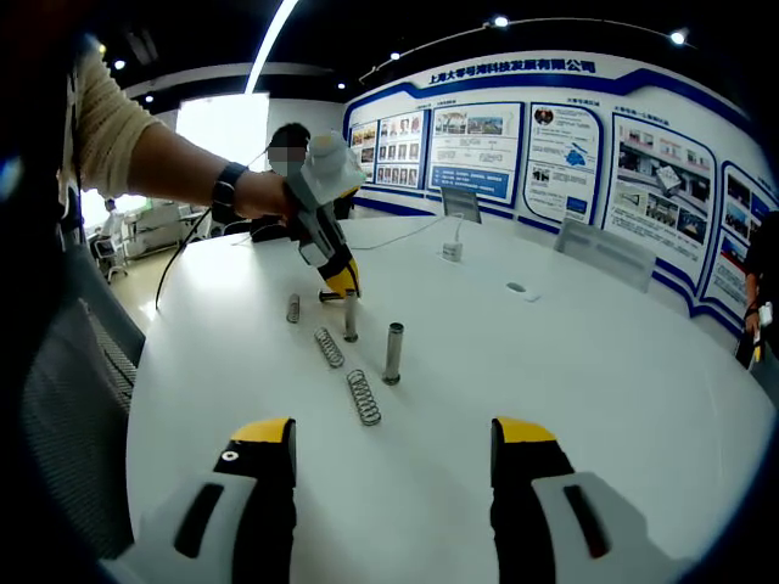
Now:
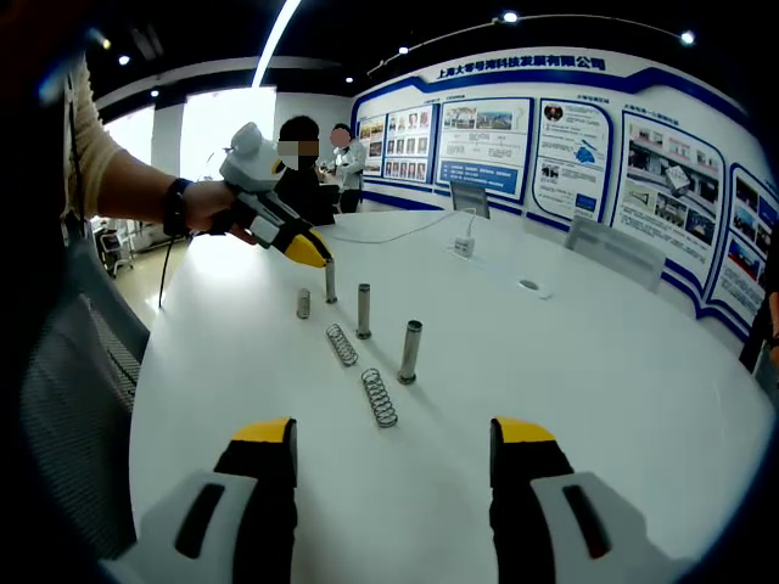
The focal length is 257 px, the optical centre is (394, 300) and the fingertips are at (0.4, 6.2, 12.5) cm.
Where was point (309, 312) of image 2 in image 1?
[298, 316]
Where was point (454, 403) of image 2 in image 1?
[437, 402]
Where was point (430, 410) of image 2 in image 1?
[414, 410]
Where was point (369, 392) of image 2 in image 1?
[354, 392]
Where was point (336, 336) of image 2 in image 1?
[324, 339]
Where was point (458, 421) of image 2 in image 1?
[441, 420]
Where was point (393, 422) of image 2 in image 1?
[377, 421]
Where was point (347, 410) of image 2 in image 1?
[333, 409]
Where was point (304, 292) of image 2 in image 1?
[294, 298]
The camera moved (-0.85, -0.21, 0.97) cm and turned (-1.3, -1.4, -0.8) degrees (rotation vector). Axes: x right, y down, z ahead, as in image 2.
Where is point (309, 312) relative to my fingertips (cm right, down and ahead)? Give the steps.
Same point in image 1: (298, 316)
Lens distortion: small
Without the rotation = (298, 316) rotated by (1.3, 1.4, 0.8) degrees = (305, 309)
Parallax in x = 305 − 309 = -4 px, too small to triangulate
Depth ≈ 29.6 cm
Right of the camera ≈ -10.2 cm
Down from the camera ≈ 1.4 cm
From the fingertips = (right, down, depth) − fingertips = (-10.2, 1.4, 29.6) − (0.4, 6.2, 12.5) = (-10.6, -4.8, 17.1) cm
Would the fingertips close on that exact spot? no
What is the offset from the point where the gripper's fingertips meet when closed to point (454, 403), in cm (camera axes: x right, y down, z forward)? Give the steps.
Same point in image 1: (437, 402)
Lens distortion: too large to triangulate
Depth ≈ 19.5 cm
Right of the camera ≈ 5.0 cm
Down from the camera ≈ 8.5 cm
From the fingertips = (right, down, depth) − fingertips = (5.0, 8.5, 19.5) − (0.4, 6.2, 12.5) = (4.6, 2.3, 7.0) cm
Would the fingertips close on that exact spot? no
